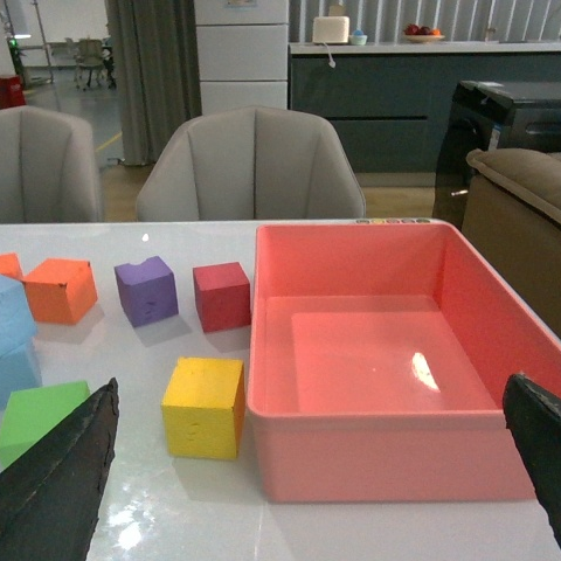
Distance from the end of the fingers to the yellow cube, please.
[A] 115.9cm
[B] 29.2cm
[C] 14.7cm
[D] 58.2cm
[B]
